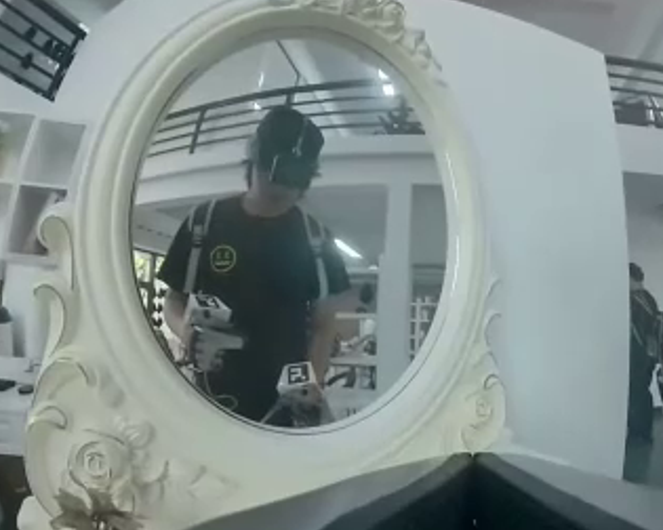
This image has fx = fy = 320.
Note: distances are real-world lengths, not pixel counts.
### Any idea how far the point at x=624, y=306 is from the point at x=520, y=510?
1009 mm.

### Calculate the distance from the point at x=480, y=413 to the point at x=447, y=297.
215 mm.

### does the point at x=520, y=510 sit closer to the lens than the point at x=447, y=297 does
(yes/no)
Yes.

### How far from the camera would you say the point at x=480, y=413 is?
464 mm.

